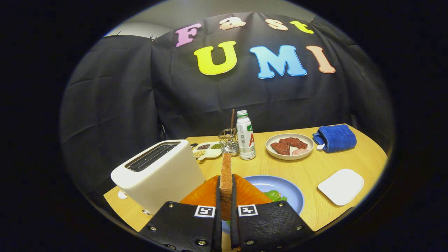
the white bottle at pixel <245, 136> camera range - 40 cm
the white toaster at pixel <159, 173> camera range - 16 cm
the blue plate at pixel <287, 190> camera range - 22 cm
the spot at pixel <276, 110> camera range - 69 cm
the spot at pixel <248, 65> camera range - 64 cm
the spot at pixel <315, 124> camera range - 64 cm
